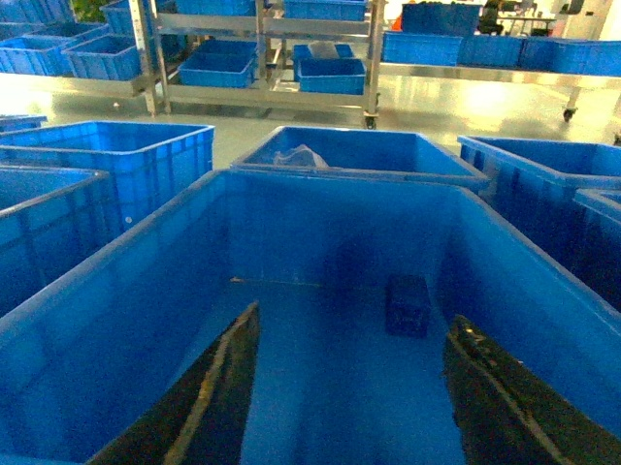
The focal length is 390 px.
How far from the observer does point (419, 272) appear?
516 mm

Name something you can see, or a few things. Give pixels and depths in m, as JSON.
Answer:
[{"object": "blue bin", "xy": [147, 292], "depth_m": 0.306}]

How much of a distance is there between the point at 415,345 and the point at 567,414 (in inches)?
14.72

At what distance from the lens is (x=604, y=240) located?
0.44m

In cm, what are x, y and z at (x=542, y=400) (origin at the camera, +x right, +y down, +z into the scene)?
(4.0, 2.8, 6.9)

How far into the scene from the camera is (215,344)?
0.276 ft

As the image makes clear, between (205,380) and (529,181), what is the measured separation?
63.5cm

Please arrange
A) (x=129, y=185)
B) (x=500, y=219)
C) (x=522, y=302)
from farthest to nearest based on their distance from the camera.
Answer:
(x=129, y=185), (x=500, y=219), (x=522, y=302)

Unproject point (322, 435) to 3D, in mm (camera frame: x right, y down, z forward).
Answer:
(3, 161, 324)

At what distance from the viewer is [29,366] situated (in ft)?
0.62

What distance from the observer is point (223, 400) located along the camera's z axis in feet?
0.25

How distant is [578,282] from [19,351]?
12.67 inches

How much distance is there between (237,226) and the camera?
0.52 metres

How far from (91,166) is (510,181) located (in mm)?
666

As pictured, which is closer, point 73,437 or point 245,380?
point 245,380

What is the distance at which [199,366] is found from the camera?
77 mm

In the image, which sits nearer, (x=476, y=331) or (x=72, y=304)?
(x=476, y=331)

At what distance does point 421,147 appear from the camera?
2.856ft
